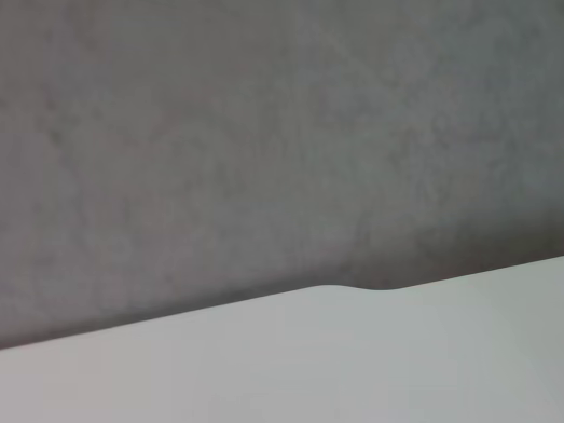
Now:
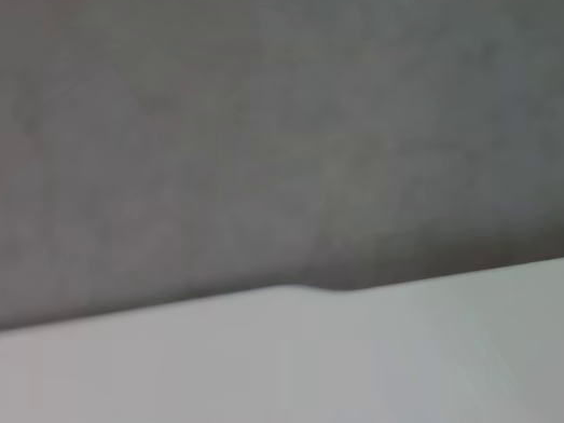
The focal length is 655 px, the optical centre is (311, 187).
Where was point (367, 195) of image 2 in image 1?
[404, 189]
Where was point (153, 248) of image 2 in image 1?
[187, 253]
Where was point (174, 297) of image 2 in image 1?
[209, 300]
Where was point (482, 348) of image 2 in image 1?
[535, 351]
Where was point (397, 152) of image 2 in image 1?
[436, 144]
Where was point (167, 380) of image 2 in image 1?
[213, 394]
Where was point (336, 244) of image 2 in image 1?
[373, 239]
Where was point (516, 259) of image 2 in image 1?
[555, 246]
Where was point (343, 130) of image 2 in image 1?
[380, 123]
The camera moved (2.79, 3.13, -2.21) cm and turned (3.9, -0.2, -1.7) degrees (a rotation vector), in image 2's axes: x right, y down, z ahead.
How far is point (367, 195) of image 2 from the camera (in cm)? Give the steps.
Same point in image 1: (404, 189)
Lens distortion: small
Without the rotation = (404, 189) rotated by (-3.9, 0.2, 1.7) degrees = (406, 236)
Shift in y = 236 - 195 = 41 px
Pixels from centre = 236 - 187 = 49 px
Depth = (focal length * move down - pixels from centre * move ahead) / shift = (655 * 3.13 - 49 * (-2.21)) / 41 = (2050.15 - (-108.29)) / 41 = 2158.44 / 41 = 52.6 cm
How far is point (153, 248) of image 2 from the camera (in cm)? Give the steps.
Same point in image 1: (187, 253)
Lens distortion: small
Without the rotation = (187, 253) rotated by (-3.9, 0.2, 1.7) degrees = (186, 295)
Shift in y = 295 - 248 = 47 px
Pixels from centre = 295 - 187 = 108 px
Depth = (focal length * move down - pixels from centre * move ahead) / shift = (655 * 3.13 - 108 * (-2.21)) / 47 = (2050.15 - (-238.68)) / 47 = 2288.83 / 47 = 48.7 cm
